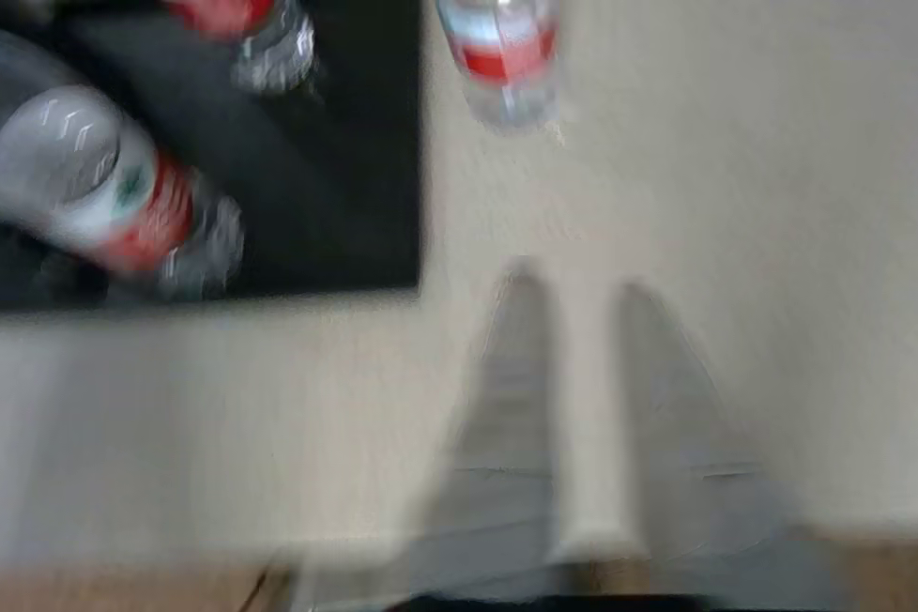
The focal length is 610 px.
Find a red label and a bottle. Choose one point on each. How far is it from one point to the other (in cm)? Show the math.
Red label: at (156, 233), depth ≈ 32.6 cm
Bottle: at (502, 31), depth ≈ 30.6 cm
Offset across the image ≈ 21.4 cm
Depth offset = 32.6 - 30.6 = 2.0 cm
Straight-line distance = sqrt(offset across the image^2 + depth offset^2) = sqrt(21.4^2 + 2.0^2) = 21.5 cm
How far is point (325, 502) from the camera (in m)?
0.361
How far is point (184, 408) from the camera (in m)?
0.376
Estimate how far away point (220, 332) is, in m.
0.386
